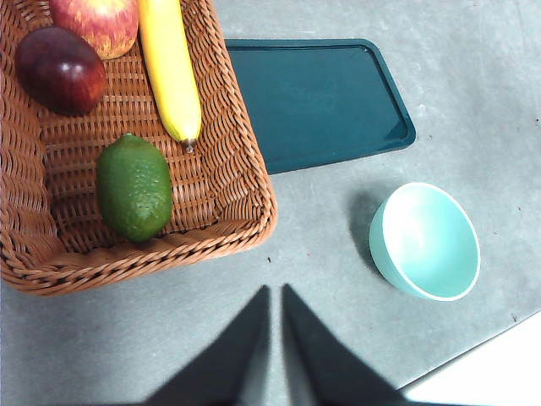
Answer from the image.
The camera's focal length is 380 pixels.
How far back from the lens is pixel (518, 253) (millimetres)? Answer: about 508 millimetres
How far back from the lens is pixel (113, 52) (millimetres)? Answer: about 342 millimetres
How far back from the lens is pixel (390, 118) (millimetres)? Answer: about 494 millimetres
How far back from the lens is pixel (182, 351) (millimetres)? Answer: about 309 millimetres
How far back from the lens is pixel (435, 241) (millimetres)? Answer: about 439 millimetres
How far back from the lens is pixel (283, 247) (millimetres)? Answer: about 375 millimetres
